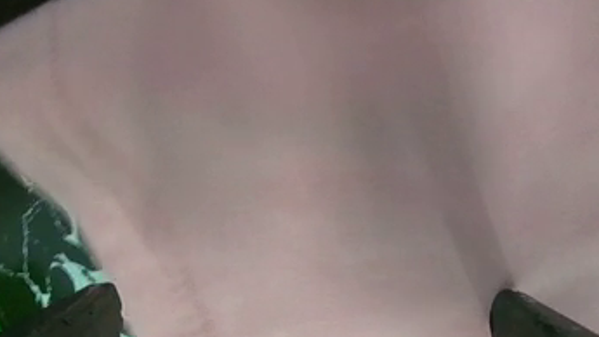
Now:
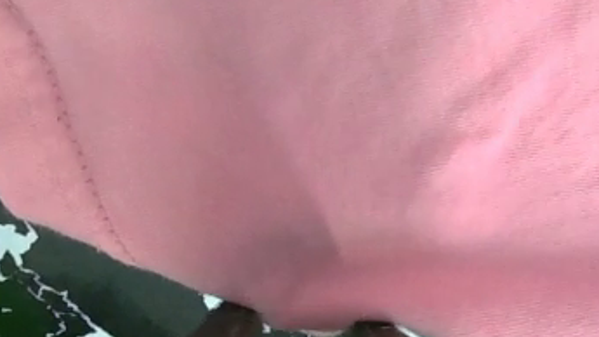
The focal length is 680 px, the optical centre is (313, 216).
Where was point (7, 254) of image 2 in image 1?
out of view
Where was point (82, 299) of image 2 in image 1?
out of view
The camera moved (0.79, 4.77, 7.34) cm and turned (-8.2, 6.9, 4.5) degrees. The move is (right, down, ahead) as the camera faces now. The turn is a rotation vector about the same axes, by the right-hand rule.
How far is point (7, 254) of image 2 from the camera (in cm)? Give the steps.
Same point in image 1: out of view, so can't triangulate
Estimated depth ~ 15.5 cm
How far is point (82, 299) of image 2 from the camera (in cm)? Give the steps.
Same point in image 1: out of view, so can't triangulate
Estimated depth ~ 16.2 cm
